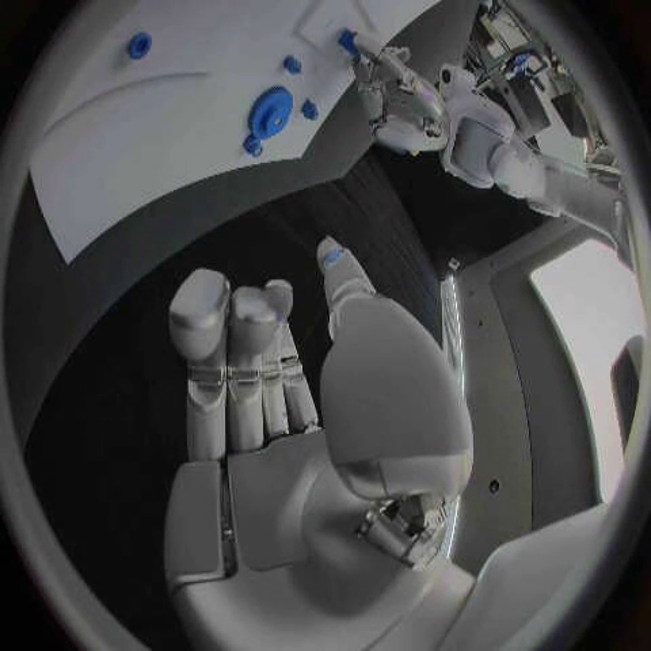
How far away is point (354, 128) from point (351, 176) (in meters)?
1.247

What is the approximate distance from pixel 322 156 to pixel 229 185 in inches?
10.68

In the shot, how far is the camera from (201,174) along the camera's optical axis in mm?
165

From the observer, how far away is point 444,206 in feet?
6.637

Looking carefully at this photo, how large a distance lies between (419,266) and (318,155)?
2.043 m

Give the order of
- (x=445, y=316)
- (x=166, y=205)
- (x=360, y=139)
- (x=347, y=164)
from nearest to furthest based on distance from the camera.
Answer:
(x=166, y=205), (x=360, y=139), (x=347, y=164), (x=445, y=316)

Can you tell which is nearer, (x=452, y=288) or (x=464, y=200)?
(x=464, y=200)

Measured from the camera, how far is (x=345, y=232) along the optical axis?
1.144 m

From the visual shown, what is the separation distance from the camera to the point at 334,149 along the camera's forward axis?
404 millimetres

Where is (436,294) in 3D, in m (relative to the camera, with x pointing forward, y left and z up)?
(2.222, -1.597, 0.329)

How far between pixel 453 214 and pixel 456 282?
79.9 cm

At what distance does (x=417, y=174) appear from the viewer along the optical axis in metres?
2.003

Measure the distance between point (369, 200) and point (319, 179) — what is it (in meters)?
1.238

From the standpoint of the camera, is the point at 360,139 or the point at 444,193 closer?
the point at 360,139

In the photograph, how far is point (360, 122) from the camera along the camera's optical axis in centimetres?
34.8

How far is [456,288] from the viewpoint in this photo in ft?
7.336

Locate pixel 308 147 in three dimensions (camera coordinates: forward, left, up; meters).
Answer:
(0.312, 0.024, 0.294)

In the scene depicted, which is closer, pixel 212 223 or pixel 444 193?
pixel 212 223

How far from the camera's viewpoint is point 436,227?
225.6 cm

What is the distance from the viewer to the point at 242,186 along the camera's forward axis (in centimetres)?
26.5

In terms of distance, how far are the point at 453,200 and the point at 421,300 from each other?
54.01 inches

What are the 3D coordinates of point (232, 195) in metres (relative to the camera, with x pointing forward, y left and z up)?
(0.264, 0.149, 0.176)

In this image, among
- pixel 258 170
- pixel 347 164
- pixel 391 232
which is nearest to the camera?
pixel 258 170
